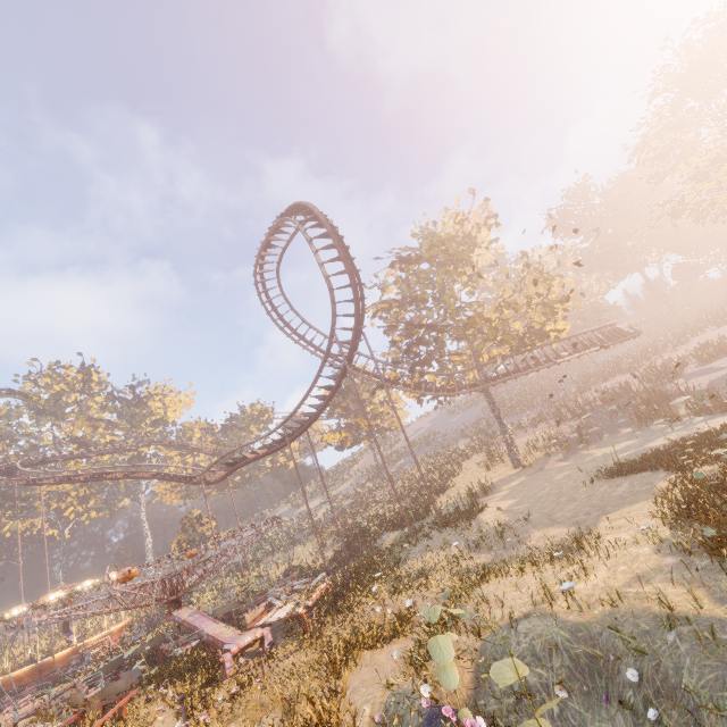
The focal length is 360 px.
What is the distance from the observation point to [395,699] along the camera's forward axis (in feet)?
21.3

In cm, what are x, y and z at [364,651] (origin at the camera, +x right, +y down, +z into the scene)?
(1, 697, 880)

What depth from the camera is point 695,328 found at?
42.1 meters

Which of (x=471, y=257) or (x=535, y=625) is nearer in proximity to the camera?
(x=535, y=625)

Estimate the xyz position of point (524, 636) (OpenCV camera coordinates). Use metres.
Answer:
(2.62, 4.45, 5.93)

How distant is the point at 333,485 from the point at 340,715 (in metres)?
57.6

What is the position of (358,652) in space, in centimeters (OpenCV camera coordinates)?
(-12, 704, 885)

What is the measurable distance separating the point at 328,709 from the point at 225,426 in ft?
188

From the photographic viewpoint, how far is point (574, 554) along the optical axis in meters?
8.73

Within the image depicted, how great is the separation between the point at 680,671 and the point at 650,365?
36940mm

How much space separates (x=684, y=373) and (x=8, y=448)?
297 feet

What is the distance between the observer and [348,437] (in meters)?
49.2

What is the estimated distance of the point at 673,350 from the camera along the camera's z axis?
38.1 metres

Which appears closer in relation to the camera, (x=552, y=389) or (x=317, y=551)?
(x=317, y=551)

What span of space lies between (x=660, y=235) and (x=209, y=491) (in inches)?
3875

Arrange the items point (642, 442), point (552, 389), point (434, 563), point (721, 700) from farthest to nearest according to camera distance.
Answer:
point (552, 389), point (642, 442), point (434, 563), point (721, 700)

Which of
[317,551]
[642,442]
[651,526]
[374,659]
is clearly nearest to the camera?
[651,526]

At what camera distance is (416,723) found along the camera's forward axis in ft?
19.6

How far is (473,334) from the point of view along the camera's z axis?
88.4 ft

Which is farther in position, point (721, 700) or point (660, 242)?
point (660, 242)

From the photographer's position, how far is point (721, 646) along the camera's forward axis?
3.93 m

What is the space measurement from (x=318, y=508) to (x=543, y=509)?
43.3 meters

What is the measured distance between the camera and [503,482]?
82.8ft
